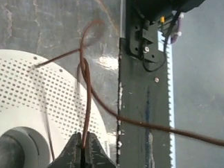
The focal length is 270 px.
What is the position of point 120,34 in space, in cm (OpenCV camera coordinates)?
(1.4, -8.1, 45.8)

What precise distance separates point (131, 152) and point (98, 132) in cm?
13.0

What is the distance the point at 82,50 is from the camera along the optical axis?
386 mm

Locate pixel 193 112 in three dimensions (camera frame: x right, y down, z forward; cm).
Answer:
(15.4, 5.6, 53.4)

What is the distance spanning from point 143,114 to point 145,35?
0.436 feet

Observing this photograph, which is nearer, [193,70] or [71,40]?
[71,40]

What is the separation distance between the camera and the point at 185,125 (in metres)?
0.51

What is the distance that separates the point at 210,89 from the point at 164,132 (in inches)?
7.69

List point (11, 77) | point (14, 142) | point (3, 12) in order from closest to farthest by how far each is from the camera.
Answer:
point (11, 77), point (14, 142), point (3, 12)

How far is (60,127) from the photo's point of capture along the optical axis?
0.861 ft

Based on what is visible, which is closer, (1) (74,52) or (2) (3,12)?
(2) (3,12)

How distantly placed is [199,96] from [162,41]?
5.36 inches

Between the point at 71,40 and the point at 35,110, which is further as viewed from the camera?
the point at 71,40

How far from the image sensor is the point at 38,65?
0.865 feet

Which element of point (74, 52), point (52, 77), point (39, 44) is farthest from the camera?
point (74, 52)

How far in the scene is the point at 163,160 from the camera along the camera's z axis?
443mm

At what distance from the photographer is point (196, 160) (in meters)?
0.51

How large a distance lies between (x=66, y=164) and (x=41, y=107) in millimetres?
166

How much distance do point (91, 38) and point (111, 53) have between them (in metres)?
0.04

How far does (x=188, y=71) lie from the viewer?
558 millimetres

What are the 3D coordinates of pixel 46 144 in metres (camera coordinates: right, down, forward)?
(-0.063, 0.058, 0.253)

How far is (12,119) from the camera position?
0.23m

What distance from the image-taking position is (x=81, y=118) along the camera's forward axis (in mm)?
281
